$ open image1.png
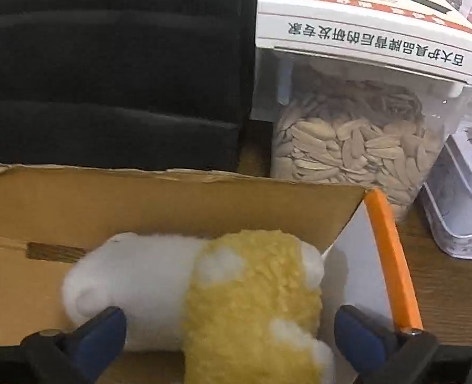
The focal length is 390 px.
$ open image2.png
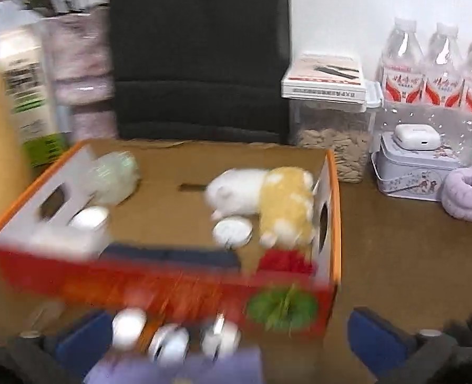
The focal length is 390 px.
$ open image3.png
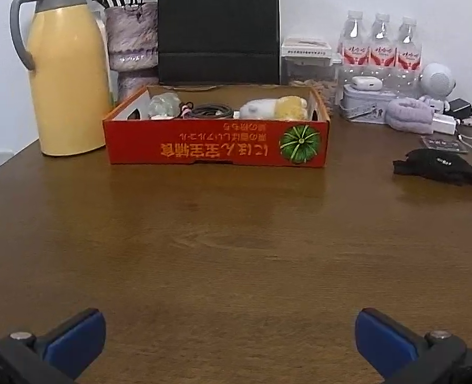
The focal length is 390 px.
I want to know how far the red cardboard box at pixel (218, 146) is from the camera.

0.539 m or so.

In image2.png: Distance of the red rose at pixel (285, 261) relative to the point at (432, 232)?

roughly 0.201 m

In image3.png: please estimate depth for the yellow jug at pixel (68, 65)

It's roughly 0.545 m from the lens.

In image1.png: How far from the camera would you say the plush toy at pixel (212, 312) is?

The depth is 0.127 m.

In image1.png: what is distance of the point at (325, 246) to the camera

Its depth is about 0.187 m.

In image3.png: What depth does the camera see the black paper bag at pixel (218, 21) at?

0.725 m, roughly.

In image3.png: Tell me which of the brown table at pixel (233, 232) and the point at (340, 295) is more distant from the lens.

My answer is the brown table at pixel (233, 232).

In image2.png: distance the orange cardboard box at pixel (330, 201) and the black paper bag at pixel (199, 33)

The distance is about 0.271 m.

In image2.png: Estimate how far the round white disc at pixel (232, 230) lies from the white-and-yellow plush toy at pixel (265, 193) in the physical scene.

Approximately 0.052 m.

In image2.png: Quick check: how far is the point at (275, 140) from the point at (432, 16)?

About 0.292 m, straight-line.

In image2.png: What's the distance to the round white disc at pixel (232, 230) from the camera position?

0.414 m or so.

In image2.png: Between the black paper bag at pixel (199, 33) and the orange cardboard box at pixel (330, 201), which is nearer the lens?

Pretty sure it's the orange cardboard box.

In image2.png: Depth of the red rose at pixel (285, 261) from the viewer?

Around 0.338 m.

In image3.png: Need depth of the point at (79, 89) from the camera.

0.571 m, roughly.

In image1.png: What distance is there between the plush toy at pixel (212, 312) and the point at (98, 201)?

About 0.087 m apart.

